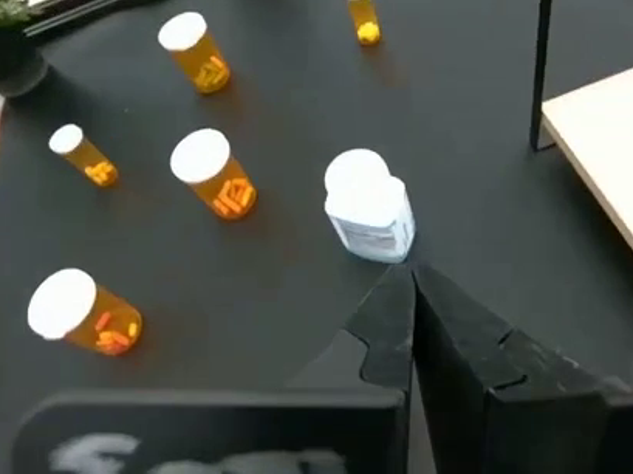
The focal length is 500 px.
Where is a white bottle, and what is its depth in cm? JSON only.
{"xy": [369, 206], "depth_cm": 31.2}
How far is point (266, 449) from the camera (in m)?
0.04
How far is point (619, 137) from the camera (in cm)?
32.3
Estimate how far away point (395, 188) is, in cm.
31.4
